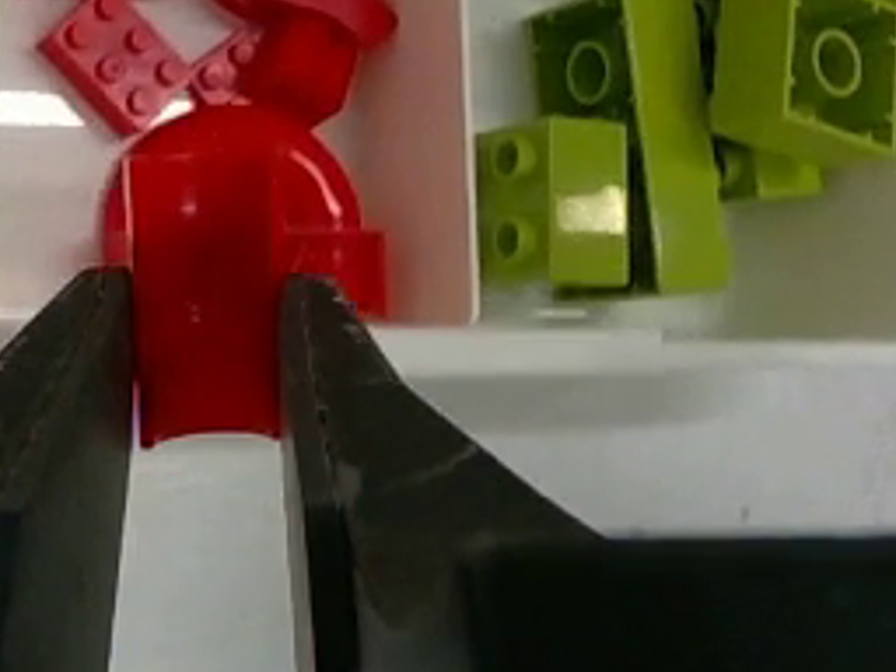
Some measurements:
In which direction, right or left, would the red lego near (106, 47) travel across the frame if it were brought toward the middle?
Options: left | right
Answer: right
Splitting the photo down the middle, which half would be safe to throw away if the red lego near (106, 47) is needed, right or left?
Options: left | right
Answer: right
